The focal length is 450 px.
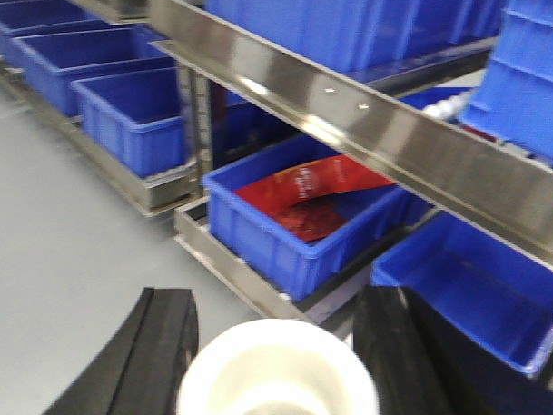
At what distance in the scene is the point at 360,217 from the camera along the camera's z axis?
3.323 feet

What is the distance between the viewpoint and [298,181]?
1.18 meters

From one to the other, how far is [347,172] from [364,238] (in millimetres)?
177

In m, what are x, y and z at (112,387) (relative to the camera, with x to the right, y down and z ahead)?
(-0.029, 0.032, 0.080)

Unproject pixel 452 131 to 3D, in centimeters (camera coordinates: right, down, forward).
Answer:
(20.3, -8.8, 51.9)

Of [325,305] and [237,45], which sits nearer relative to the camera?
[237,45]

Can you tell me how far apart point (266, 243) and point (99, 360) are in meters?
0.86

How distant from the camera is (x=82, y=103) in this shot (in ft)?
4.77

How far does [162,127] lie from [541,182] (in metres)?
0.99

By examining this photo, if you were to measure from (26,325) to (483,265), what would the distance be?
3.645 feet

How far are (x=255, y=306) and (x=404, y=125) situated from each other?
2.398ft

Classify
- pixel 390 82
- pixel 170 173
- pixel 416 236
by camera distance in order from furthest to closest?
pixel 170 173, pixel 416 236, pixel 390 82

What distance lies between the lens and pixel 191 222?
1208 mm

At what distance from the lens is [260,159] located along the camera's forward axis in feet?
3.85

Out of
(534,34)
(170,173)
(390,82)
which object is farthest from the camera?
(170,173)

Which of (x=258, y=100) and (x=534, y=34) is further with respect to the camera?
(x=258, y=100)

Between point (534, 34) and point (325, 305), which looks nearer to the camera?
point (534, 34)

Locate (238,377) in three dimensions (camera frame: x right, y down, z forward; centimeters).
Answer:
(-0.9, 3.8, 10.2)

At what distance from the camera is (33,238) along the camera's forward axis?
3.883 feet

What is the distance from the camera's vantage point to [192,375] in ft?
0.31

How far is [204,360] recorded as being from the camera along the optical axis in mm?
98

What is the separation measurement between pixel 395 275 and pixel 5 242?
38.86 inches

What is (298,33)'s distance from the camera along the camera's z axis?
2.220ft
